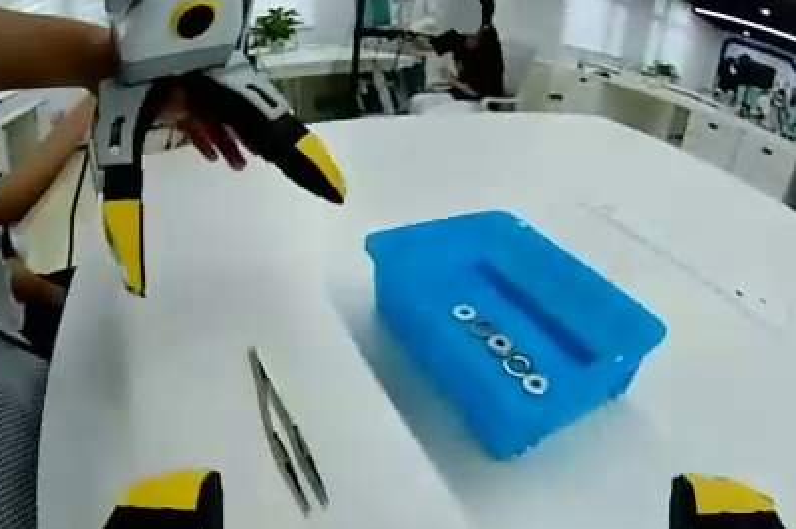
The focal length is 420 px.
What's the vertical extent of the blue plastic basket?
about 5.1 centimeters
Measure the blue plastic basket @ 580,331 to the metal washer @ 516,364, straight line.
about 5.5 centimeters
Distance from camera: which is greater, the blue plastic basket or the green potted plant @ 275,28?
the green potted plant
